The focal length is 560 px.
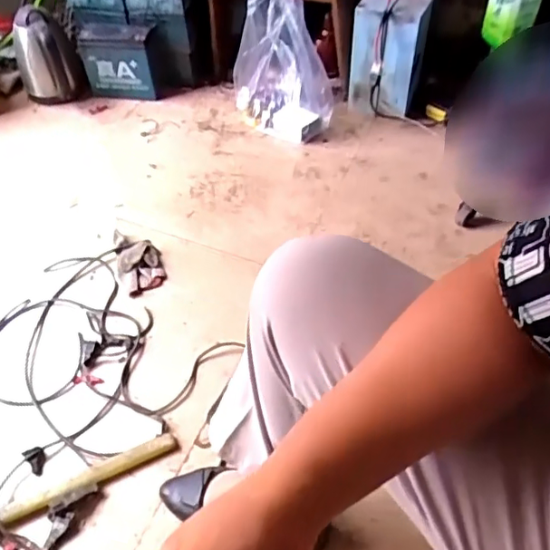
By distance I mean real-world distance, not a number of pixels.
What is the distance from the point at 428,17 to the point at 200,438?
1094mm

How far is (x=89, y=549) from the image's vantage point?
77.6 centimetres

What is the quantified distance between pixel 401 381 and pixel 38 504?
658 millimetres

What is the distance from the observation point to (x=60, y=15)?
64.06 inches

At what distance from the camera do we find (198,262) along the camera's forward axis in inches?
44.28

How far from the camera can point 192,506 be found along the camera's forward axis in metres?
0.77

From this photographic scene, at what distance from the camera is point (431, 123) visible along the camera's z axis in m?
1.43

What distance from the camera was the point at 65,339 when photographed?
1000 millimetres

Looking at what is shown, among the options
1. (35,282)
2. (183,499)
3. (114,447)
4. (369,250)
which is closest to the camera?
(369,250)

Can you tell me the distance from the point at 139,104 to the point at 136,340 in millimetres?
773

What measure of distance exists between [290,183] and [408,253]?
0.36 meters

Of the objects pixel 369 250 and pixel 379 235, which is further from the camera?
pixel 379 235

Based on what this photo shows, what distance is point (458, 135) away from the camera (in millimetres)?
1434

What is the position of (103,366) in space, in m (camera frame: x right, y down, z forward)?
(-0.294, 0.157, 0.962)

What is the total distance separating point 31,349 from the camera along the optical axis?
3.271 feet

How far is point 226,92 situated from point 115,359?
868 millimetres

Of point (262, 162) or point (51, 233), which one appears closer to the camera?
point (51, 233)

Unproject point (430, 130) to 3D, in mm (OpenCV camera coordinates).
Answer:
(403, -375, 1436)

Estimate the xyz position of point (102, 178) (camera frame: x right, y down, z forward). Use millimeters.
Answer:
(-393, -219, 1274)

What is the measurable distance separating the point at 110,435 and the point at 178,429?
0.349ft

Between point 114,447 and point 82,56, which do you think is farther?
point 82,56

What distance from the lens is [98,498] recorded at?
0.82 meters

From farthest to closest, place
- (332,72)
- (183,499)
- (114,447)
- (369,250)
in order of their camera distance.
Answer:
1. (332,72)
2. (114,447)
3. (183,499)
4. (369,250)
